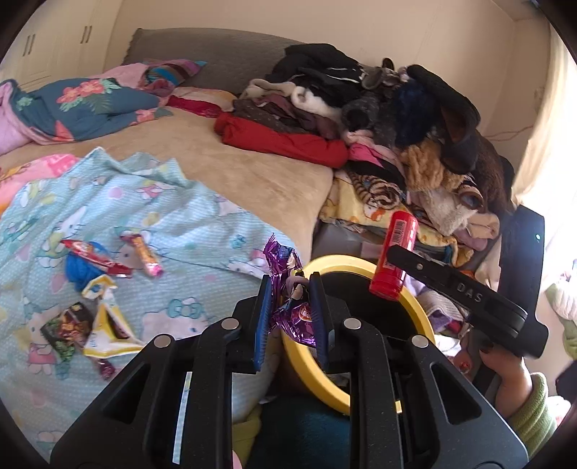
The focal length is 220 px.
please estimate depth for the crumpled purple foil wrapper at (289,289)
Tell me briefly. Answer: Somewhere near 4.6 inches.
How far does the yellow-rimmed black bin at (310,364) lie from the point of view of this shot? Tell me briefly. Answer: 7.8 inches or so.
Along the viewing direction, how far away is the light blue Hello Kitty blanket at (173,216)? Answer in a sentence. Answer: It's 13.3 inches away.
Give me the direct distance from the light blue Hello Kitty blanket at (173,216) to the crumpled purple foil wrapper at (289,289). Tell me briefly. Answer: 11.7 inches or so.
